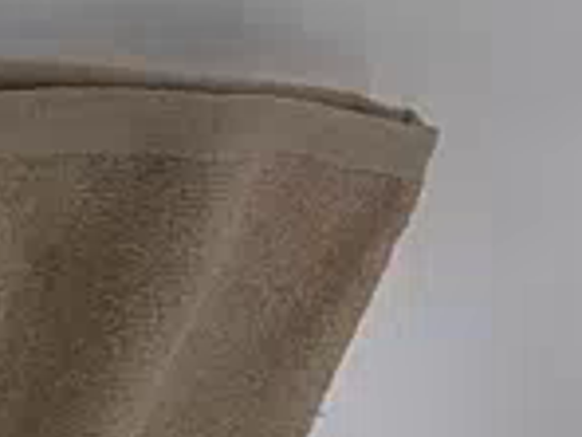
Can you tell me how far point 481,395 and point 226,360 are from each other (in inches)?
6.48

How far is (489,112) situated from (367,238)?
0.079 metres

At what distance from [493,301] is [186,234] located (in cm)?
18.5

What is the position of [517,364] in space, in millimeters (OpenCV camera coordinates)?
(103, 66, 404)

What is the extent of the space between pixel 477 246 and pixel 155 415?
14.6 cm

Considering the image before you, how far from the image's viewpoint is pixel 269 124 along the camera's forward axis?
0.741ft

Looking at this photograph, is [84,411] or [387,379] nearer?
[84,411]

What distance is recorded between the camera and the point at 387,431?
1.256 ft

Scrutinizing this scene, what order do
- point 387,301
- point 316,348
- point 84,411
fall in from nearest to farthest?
point 84,411, point 316,348, point 387,301

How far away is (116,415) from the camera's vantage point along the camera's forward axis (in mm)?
247

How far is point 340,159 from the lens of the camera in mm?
250

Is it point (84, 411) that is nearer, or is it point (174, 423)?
point (84, 411)

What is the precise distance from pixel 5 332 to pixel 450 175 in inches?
6.64

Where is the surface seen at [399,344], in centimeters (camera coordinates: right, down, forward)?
(4.4, 5.0, 35.7)

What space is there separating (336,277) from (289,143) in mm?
59

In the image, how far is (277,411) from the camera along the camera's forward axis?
0.969 feet

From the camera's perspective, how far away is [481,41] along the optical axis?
29.6 centimetres

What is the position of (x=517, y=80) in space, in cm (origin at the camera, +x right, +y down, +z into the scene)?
(8.3, -5.1, 31.4)

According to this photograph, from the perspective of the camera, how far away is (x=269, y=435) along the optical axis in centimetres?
29.9

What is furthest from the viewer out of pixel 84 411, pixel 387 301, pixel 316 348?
pixel 387 301

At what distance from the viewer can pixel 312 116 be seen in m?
0.231

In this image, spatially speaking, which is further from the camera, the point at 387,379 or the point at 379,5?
the point at 387,379

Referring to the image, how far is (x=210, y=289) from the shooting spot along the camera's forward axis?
0.866 feet
